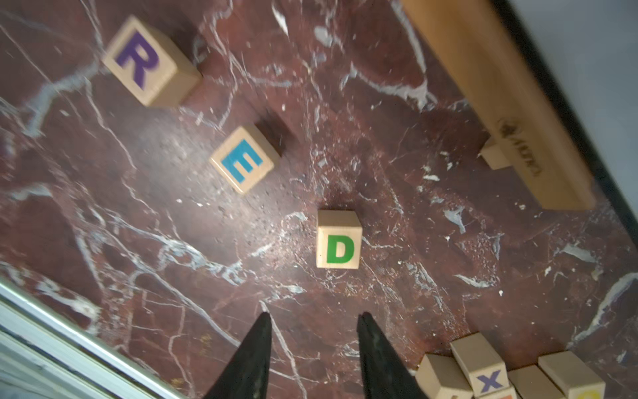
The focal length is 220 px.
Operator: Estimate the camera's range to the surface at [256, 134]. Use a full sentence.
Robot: The photo places the surface at [256, 134] at a depth of 14.2 cm.
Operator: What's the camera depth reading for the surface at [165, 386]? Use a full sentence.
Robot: The camera sees the surface at [165, 386] at a depth of 22.8 cm.
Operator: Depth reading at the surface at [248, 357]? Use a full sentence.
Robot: The range from the camera to the surface at [248, 357] is 6.9 cm.
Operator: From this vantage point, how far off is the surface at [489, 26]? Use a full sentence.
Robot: From the lens, the surface at [489, 26] is about 9.1 cm away.
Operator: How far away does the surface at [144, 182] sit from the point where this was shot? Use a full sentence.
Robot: The camera sees the surface at [144, 182] at a depth of 16.8 cm.
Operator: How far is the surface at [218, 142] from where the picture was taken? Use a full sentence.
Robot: The photo places the surface at [218, 142] at a depth of 16.0 cm.
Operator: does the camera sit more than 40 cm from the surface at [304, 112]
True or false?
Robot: False
